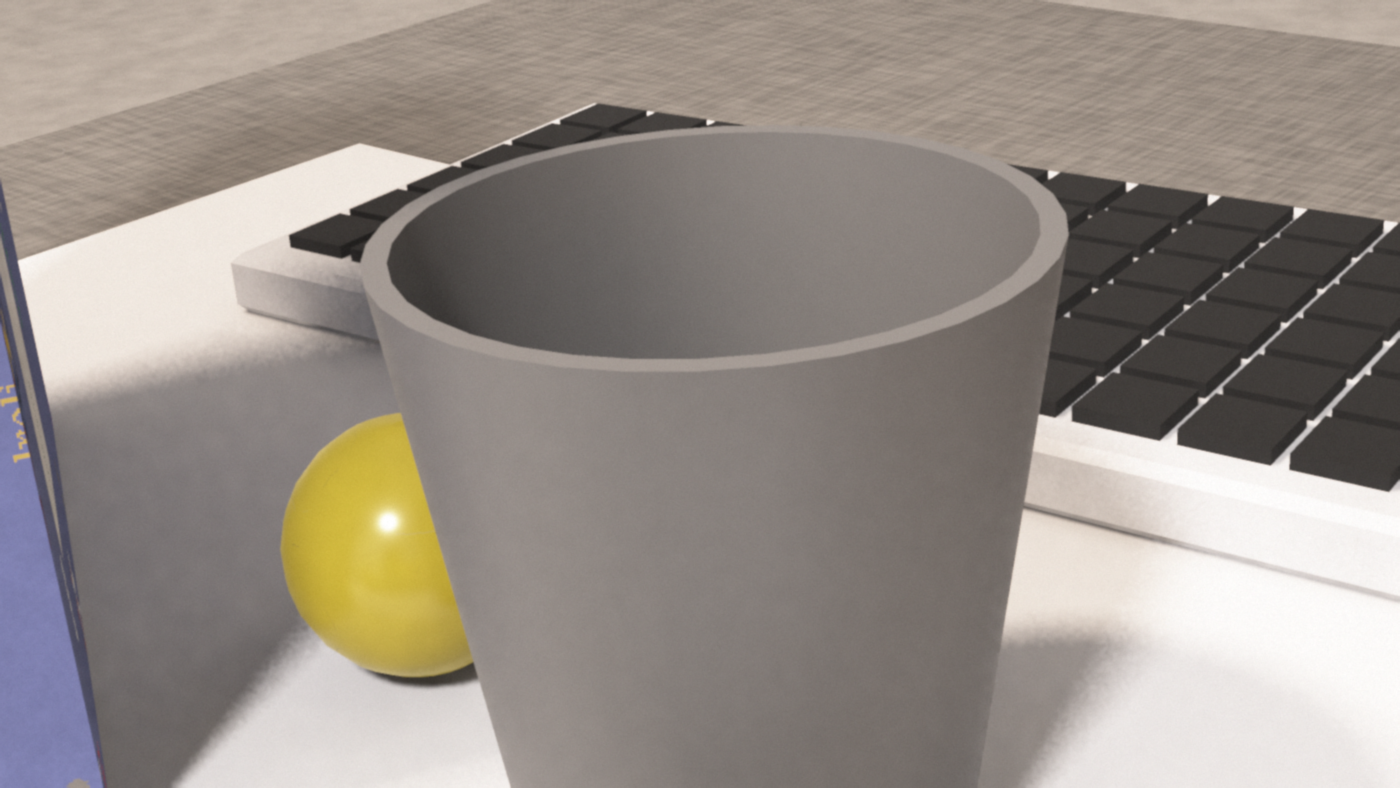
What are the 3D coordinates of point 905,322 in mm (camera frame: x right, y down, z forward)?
(26, -9, 256)

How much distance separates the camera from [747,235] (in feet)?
0.863

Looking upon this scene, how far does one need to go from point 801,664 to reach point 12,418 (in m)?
0.103

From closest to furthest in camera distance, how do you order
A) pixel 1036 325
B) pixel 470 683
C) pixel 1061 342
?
1. pixel 1036 325
2. pixel 470 683
3. pixel 1061 342

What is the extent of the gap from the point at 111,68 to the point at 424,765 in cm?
333.9

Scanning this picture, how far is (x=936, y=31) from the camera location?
640 mm

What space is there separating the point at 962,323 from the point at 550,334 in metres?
0.076

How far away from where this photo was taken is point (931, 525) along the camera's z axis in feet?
0.685

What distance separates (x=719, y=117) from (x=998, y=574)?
358 mm

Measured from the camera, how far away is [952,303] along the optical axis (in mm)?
249

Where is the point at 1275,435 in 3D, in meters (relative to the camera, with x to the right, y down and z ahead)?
(0.093, 0.007, 0.325)

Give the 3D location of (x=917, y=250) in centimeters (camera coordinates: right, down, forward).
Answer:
(2.7, -1.8, 25.2)

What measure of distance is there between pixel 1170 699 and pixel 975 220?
86 millimetres

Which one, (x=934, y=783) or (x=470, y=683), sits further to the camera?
(x=470, y=683)

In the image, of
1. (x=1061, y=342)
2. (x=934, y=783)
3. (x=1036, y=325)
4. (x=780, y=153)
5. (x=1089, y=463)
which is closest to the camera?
(x=1036, y=325)

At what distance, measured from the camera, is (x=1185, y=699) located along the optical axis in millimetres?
288

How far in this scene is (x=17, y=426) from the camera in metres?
0.244

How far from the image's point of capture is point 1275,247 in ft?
1.317

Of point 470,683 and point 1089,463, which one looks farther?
point 1089,463

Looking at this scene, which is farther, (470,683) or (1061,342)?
(1061,342)

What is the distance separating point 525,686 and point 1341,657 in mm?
135

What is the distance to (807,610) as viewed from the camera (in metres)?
0.207

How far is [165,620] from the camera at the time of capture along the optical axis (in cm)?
32.6
